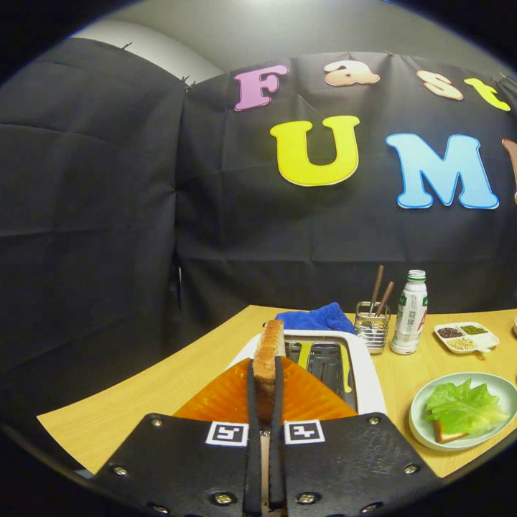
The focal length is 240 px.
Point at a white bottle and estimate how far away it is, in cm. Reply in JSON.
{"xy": [410, 312], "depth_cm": 40.6}
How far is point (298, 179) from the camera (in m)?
0.72
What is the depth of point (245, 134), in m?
0.77
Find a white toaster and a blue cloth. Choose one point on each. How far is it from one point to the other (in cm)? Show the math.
White toaster: at (368, 380), depth: about 14.6 cm
Blue cloth: at (319, 318), depth: about 52.7 cm
Difference across the image: about 5.9 cm
Depth difference = 52.7 - 14.6 = 38.1 cm
Straight-line distance = sqrt(difference across the image^2 + depth difference^2) = sqrt(5.9^2 + 38.1^2) = 38.6 cm
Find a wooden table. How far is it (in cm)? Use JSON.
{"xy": [138, 402], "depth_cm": 29.9}
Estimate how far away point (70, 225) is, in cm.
50.2
